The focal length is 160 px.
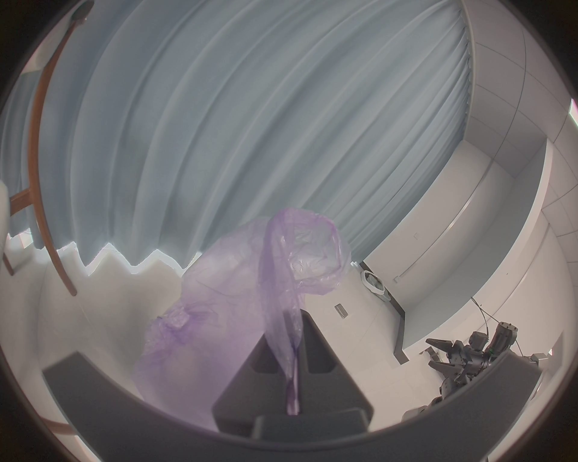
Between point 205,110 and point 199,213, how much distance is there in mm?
304

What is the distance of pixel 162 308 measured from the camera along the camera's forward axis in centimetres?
42.1

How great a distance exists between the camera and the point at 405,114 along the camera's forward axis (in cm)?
57.6

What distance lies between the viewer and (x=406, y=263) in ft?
5.893

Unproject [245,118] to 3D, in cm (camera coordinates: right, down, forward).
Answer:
(-10.6, -27.8, 32.4)

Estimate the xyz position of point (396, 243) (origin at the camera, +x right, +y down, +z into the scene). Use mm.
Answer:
(1457, 157, 1849)

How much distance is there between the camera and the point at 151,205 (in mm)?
377

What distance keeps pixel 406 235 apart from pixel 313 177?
1914mm

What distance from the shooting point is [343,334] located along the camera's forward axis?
0.864 metres

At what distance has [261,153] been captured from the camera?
467 millimetres

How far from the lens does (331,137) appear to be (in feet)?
1.775

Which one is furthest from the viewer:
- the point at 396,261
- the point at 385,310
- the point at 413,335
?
the point at 396,261

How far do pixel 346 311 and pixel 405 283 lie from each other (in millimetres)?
1399

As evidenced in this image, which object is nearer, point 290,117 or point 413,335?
point 290,117

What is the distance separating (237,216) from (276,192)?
0.622 feet

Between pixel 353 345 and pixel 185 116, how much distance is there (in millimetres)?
1341

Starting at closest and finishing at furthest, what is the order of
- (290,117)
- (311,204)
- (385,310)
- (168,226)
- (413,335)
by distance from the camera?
(290,117) → (168,226) → (311,204) → (413,335) → (385,310)

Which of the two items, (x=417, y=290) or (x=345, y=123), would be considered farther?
(x=417, y=290)

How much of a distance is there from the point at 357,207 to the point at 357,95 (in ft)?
2.118

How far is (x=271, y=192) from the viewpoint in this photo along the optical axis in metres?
0.606

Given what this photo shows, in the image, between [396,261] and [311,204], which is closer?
[311,204]

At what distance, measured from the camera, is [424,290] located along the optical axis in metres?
1.644

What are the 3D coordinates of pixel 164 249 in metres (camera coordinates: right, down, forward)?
(-0.522, 0.076, 0.545)
